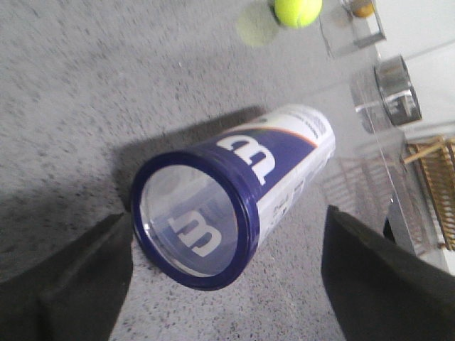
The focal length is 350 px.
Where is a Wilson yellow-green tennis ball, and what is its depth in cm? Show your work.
Position in the image: (294, 13)
Edges: (275, 13), (318, 13)
Span in the image = 318 - 275 = 43 px
Real span ≈ 6.0 cm
Depth = focal length · real span / span in the image = 350 · 6.0 / 43 = 48.8 cm
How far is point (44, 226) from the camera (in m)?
0.165
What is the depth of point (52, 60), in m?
0.193
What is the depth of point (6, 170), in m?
0.159
